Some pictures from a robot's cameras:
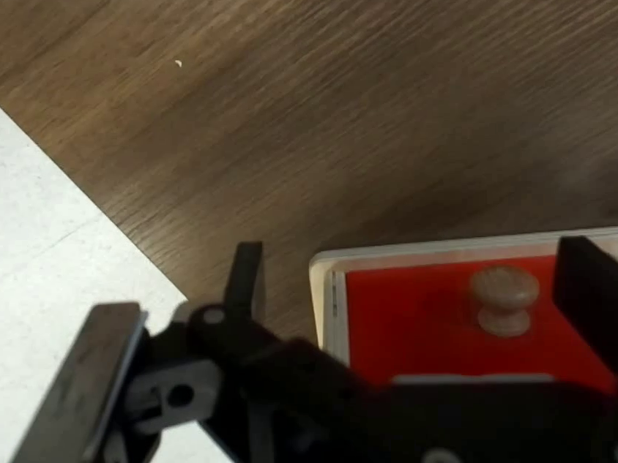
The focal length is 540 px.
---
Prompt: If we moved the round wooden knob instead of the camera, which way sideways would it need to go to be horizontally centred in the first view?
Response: Left.

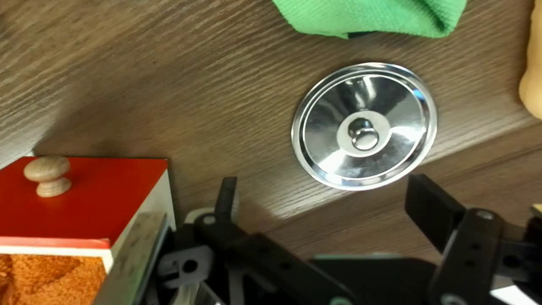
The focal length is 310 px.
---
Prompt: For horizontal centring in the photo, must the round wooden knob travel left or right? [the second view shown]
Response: Right.

